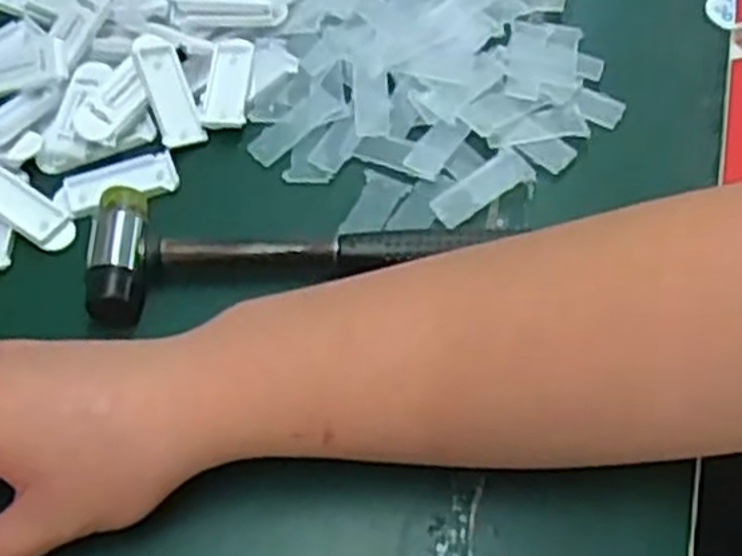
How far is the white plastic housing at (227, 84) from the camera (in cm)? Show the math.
Endpoints: (233, 38), (221, 129)
Real span ≈ 4.6 cm
Span in pixels = √((233 − 221)² + (129 − 38)²) = 92 px
Focal length ≈ 920 px
Depth = focal length × real span ÷ span in pixels = 920 × 4.6 ÷ 92 = 46.0 cm
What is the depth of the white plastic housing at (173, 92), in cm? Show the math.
Endpoints: (147, 33), (187, 147)
Real span ≈ 5.8 cm
Span in pixels = √((187 − 147)² + (147 − 33)²) = 121 px
Depth = focal length × real span ÷ span in pixels = 920 × 5.8 ÷ 121 = 44.1 cm
